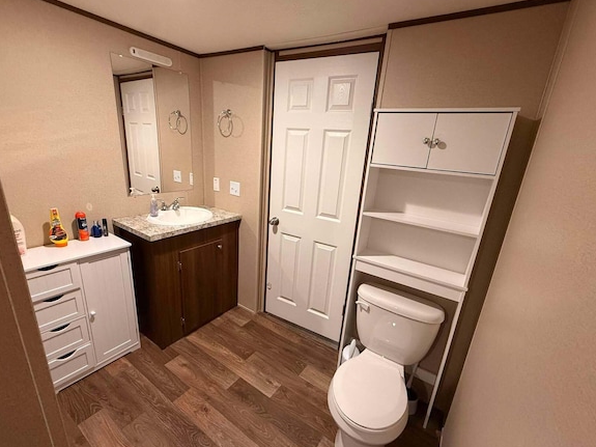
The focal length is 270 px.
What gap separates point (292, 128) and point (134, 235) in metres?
1.34

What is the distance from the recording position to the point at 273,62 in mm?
1952

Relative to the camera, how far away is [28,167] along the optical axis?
59.2 inches

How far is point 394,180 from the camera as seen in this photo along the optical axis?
1.59 meters

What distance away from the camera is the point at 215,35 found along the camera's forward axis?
1.79m

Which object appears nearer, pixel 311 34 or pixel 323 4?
pixel 323 4

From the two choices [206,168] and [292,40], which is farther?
[206,168]

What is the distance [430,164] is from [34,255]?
2159 mm

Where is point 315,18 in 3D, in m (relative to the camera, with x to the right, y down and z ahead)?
(0.09, -1.09, 1.45)

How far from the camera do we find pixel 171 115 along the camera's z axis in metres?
2.15

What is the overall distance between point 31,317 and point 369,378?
140 cm

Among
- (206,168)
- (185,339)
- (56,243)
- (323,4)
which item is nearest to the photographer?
(323,4)

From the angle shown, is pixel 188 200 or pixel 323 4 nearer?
pixel 323 4

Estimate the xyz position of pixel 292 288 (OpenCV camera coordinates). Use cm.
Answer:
(-4, 55, 224)

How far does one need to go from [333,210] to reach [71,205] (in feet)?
5.63

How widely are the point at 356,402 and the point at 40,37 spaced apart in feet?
8.15

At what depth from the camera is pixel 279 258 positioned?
7.41 feet

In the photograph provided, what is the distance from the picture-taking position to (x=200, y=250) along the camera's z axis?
203 cm

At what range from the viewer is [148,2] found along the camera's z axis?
1.41 m

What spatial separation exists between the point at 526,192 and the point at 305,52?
5.01 feet

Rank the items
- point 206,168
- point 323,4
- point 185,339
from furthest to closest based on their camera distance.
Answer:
point 206,168, point 185,339, point 323,4

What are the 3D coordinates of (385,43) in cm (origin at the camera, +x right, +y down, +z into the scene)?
(49, -102, 155)

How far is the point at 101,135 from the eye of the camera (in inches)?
69.9
